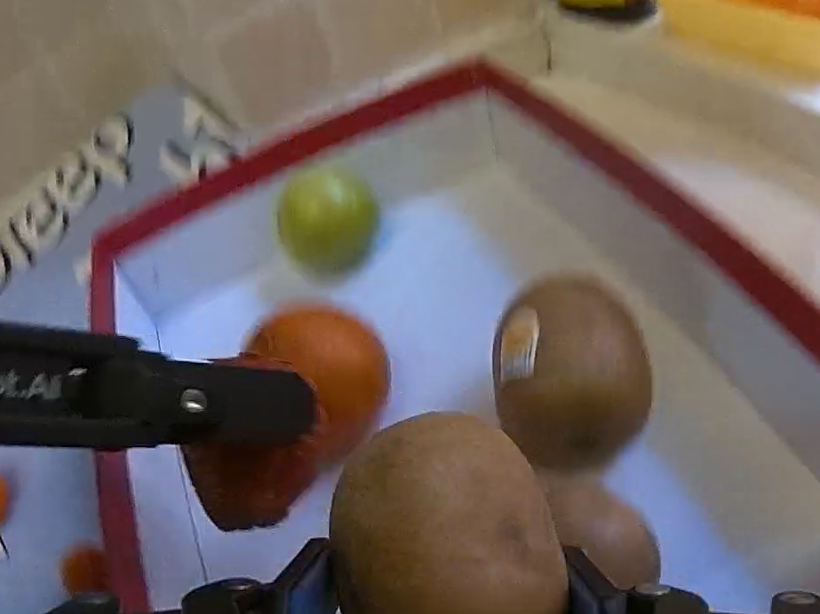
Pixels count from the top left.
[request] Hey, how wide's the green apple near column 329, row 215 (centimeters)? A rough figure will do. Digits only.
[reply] 5
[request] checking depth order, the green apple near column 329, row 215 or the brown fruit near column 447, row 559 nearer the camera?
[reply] brown fruit
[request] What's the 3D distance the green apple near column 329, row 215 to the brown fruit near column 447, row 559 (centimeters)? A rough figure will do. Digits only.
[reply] 22
